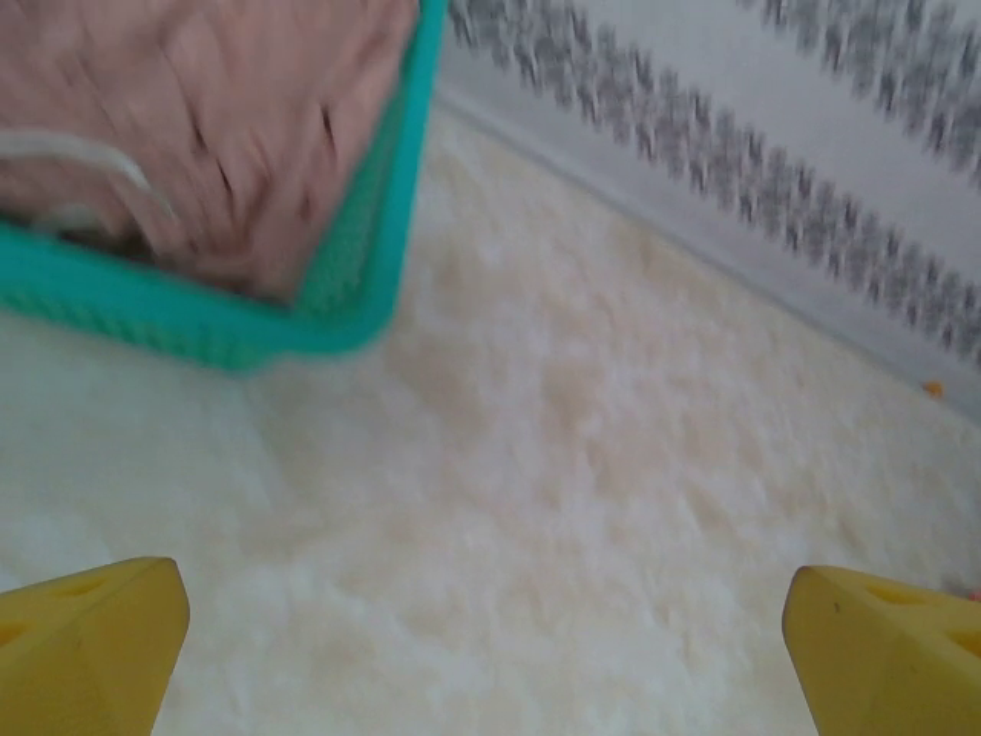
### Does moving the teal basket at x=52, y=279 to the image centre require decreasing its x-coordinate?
no

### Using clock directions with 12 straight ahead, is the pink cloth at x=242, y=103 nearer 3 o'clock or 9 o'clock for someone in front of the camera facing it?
3 o'clock

